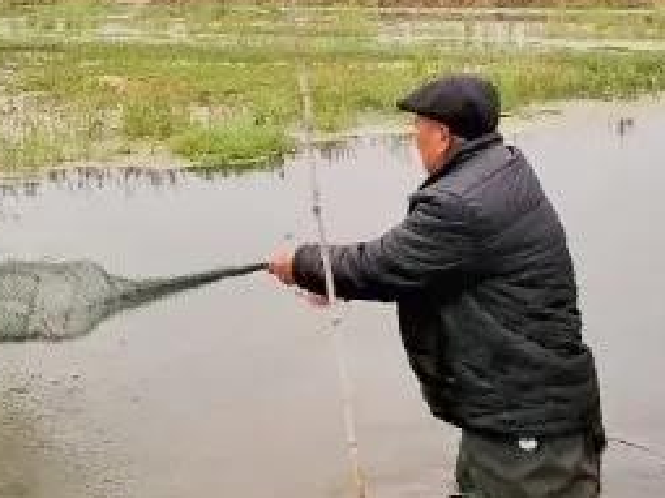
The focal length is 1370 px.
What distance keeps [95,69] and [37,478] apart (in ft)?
42.2

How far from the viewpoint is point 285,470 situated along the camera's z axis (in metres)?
5.13

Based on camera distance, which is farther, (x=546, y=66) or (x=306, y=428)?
(x=546, y=66)

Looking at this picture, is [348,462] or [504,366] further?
[348,462]

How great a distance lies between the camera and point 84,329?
5.44 metres

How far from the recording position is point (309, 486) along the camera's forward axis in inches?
196

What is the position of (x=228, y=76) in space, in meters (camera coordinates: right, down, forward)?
(-1.25, -2.06, 16.40)

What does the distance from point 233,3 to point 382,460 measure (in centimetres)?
2849

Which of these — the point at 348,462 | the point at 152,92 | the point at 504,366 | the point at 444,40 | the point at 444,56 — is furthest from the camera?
the point at 444,40

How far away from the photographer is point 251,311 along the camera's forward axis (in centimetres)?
734

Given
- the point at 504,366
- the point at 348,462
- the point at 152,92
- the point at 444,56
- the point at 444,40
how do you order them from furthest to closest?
the point at 444,40 > the point at 444,56 > the point at 152,92 > the point at 348,462 > the point at 504,366

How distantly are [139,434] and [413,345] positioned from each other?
1.75 metres

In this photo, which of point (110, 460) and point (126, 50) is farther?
point (126, 50)

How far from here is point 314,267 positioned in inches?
163

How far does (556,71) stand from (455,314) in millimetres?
12510

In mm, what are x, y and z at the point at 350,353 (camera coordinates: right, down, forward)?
(87, 486, 6523)

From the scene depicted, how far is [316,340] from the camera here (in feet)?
22.1

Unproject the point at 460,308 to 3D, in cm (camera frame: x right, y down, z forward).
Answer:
(38, 17, 405)

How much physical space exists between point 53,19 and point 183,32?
5269 mm

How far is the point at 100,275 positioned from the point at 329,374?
132cm

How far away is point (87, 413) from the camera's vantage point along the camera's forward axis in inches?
230

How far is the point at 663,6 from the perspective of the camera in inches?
1102

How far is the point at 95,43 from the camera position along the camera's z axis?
75.6ft
